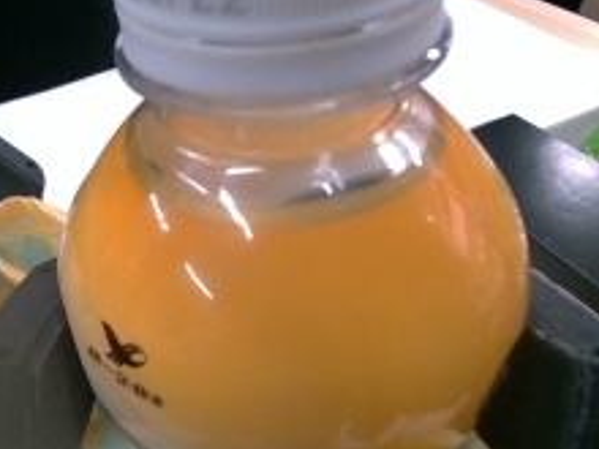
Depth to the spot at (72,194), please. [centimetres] 33.7 centimetres
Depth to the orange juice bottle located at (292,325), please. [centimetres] 6.0 centimetres
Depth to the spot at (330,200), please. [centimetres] 6.1 centimetres
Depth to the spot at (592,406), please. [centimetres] 7.4 centimetres
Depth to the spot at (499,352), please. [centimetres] 7.4 centimetres
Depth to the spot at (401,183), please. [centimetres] 6.4 centimetres
